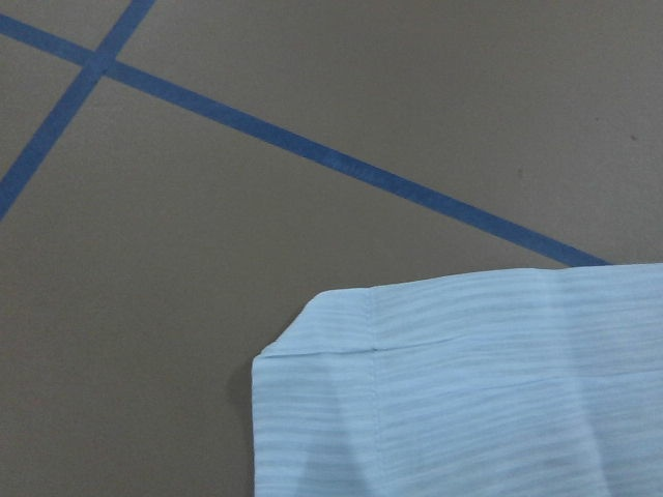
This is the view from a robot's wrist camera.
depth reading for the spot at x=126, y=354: 187mm
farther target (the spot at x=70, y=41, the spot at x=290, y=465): The spot at x=70, y=41
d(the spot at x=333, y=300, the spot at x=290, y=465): 65mm
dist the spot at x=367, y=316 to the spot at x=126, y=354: 96mm
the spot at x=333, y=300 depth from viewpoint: 200mm
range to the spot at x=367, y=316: 200mm
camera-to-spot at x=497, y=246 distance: 221mm
